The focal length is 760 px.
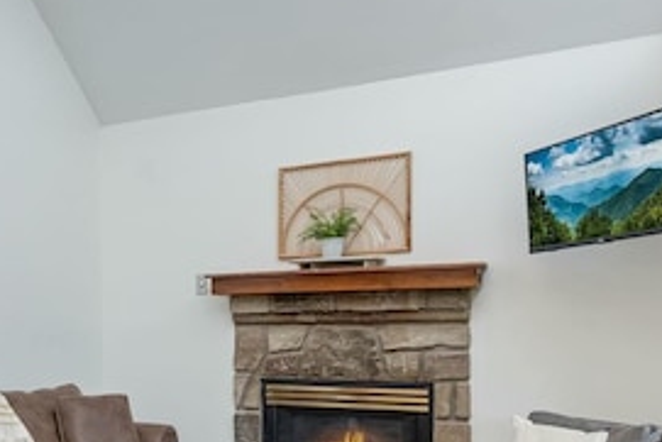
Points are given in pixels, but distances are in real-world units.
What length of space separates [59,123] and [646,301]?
10.9 feet

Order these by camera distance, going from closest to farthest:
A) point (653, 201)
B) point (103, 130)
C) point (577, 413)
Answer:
point (653, 201) < point (577, 413) < point (103, 130)

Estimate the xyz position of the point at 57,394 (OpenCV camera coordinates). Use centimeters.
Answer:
(-145, 91, 379)

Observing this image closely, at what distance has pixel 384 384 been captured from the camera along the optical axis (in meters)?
4.26

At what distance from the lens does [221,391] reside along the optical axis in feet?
14.8

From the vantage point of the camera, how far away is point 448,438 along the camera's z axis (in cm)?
412

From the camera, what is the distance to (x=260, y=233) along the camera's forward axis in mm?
4589

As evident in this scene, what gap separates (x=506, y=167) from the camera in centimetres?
425

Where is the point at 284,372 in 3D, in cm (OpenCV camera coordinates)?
(-28, 89, 441)

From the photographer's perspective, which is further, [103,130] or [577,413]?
[103,130]

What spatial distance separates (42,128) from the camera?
4.37 meters

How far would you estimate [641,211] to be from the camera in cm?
339

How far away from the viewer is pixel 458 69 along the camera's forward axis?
14.4ft

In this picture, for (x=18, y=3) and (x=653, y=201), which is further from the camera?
(x=18, y=3)

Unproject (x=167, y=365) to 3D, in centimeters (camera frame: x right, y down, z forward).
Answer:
(-103, 91, 464)

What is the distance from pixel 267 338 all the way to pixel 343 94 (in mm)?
1464

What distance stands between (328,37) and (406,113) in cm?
59

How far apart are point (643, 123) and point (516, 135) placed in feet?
3.03

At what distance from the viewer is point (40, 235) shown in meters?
4.25

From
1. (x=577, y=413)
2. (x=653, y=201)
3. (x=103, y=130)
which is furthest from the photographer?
(x=103, y=130)

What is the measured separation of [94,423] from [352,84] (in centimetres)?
238

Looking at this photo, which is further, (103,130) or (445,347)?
(103,130)

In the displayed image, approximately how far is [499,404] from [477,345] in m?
0.32
